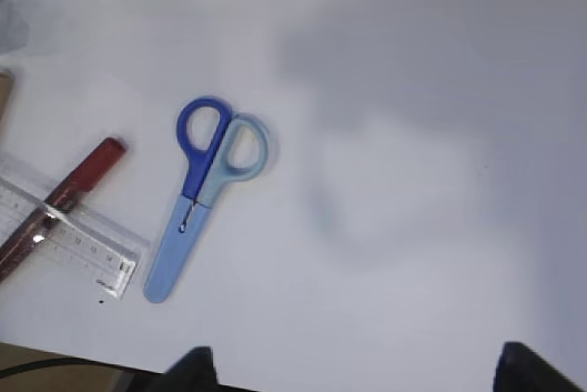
Of the ruler and the blue scissors, which do my fingertips lie closer to? Tell me briefly.

the blue scissors

